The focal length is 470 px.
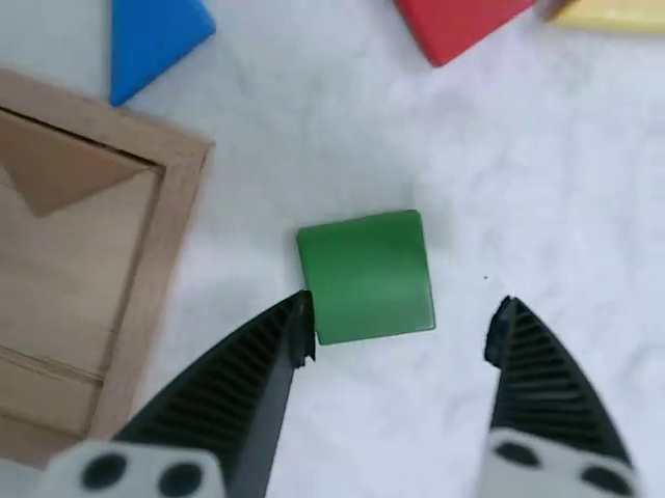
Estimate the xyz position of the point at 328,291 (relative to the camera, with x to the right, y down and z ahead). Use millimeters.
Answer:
(1, 15, 142)

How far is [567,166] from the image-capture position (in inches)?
5.49

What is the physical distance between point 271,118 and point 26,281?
9.4 cm

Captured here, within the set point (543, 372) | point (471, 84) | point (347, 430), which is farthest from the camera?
point (347, 430)

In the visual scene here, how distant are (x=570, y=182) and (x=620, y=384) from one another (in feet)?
0.238

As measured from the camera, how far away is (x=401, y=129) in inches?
5.40

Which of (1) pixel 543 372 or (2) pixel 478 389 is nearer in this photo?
(1) pixel 543 372

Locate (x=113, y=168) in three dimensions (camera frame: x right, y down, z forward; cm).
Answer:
(-5.9, -2.0, 13.2)

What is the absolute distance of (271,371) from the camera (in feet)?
0.325

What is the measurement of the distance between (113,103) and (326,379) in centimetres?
10.6

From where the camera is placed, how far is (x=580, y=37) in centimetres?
13.0

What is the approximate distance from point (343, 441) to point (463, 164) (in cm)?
10.2

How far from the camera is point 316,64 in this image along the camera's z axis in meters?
0.133

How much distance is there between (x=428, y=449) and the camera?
0.164 meters

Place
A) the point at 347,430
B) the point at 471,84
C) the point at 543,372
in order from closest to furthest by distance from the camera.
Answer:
the point at 543,372, the point at 471,84, the point at 347,430

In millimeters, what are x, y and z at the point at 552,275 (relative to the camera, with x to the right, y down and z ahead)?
(71, 11, 149)

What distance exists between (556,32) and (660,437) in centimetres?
14.1

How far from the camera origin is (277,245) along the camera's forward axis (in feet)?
0.484

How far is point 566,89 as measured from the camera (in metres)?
0.134

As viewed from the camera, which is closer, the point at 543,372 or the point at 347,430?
the point at 543,372

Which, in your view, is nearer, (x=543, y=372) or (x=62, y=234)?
(x=543, y=372)

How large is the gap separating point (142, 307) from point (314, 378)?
0.059 meters

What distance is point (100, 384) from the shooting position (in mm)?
158
